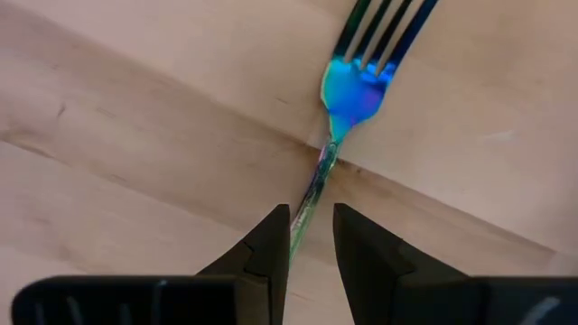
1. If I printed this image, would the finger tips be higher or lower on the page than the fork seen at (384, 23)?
lower
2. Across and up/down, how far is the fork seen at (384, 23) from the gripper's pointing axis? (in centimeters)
2.4 cm to the right / 6.6 cm up
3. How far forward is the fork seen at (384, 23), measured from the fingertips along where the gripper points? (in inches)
0.7 in
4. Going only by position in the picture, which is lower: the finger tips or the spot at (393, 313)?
the spot at (393, 313)
